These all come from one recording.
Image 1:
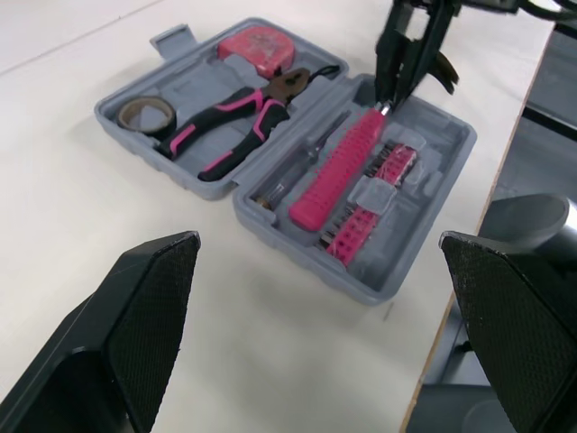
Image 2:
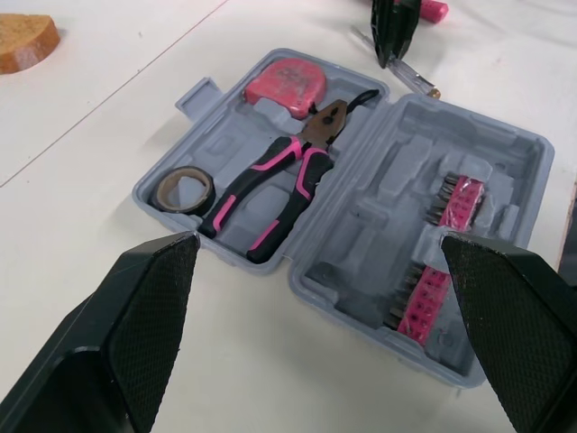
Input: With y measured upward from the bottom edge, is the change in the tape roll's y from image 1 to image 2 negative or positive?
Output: negative
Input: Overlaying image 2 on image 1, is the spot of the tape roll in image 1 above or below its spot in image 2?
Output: above
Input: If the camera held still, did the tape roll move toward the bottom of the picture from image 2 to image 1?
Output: no
